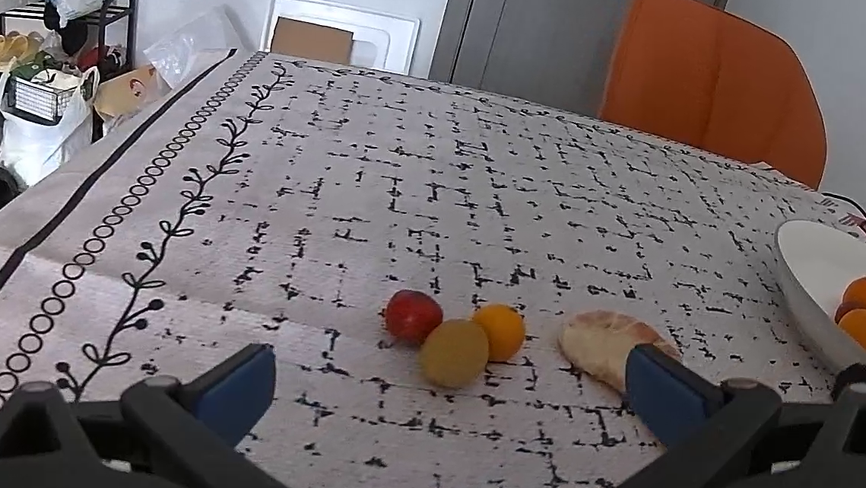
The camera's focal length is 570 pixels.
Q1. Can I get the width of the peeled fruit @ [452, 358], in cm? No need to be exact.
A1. 3

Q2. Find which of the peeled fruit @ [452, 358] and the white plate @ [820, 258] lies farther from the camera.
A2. white plate

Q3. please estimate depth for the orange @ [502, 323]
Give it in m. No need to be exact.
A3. 0.23

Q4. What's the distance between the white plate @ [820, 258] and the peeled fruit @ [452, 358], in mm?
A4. 335

